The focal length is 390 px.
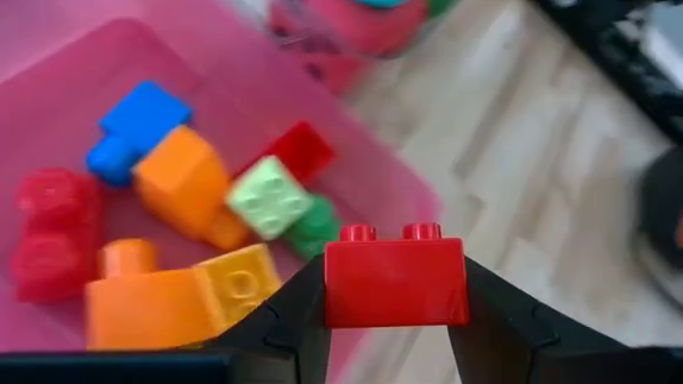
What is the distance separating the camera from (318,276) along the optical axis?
9.0 centimetres

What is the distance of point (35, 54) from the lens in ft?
0.780

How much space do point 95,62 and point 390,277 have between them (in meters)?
0.254

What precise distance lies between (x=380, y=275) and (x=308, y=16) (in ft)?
0.675

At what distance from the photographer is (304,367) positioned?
2.61 inches

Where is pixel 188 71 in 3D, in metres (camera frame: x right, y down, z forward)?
(-0.104, -0.082, 0.268)

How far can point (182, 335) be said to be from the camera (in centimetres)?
18.7

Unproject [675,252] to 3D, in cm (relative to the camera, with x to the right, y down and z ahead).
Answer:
(34.0, 6.2, 37.5)

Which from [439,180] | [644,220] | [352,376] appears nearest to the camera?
[352,376]

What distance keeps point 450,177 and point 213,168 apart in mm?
203

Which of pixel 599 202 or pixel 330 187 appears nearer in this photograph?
pixel 330 187

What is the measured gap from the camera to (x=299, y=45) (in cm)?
26.2

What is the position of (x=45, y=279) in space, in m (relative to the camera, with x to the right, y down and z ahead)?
(-0.132, 0.040, 0.175)

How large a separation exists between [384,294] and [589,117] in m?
0.450

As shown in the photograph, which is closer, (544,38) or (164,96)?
(164,96)

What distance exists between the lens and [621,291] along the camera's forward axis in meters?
0.361

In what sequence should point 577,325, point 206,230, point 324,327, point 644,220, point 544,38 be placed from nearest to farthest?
1. point 577,325
2. point 324,327
3. point 206,230
4. point 644,220
5. point 544,38

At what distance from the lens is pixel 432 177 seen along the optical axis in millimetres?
319

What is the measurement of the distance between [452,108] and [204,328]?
0.903ft

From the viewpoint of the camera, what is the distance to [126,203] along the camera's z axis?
0.753ft

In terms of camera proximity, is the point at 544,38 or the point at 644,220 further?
the point at 544,38

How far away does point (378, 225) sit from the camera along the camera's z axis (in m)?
0.279

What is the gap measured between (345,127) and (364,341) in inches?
5.58
